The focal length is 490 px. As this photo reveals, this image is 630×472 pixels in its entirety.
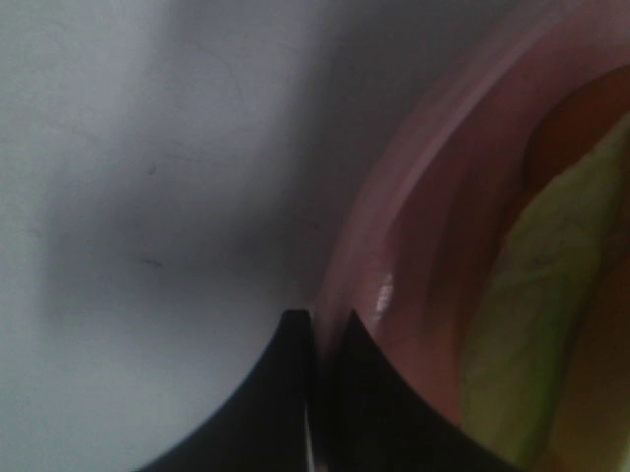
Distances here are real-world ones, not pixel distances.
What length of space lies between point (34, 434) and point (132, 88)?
10.1 centimetres

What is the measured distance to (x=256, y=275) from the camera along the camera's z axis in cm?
13.8

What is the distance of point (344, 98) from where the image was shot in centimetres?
12.7

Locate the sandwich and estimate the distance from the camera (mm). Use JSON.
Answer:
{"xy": [521, 324], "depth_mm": 117}

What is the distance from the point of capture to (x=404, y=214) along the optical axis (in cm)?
12.2

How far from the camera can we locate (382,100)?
12.9 centimetres

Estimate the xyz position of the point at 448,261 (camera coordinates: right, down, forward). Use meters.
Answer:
(0.035, 0.012, 0.129)

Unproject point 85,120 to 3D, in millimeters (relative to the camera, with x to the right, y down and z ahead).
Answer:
(-54, -22, 115)

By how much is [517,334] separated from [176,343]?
0.09m

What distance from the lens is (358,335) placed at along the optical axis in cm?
10.0

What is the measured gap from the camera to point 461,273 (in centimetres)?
13.0

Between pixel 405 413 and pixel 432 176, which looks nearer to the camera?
pixel 405 413

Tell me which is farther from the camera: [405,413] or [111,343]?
[111,343]

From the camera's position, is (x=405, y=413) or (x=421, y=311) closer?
(x=405, y=413)

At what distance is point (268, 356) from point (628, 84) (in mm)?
103

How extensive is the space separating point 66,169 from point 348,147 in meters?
0.07

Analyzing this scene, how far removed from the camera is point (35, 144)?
0.376 ft

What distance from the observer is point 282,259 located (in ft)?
0.45
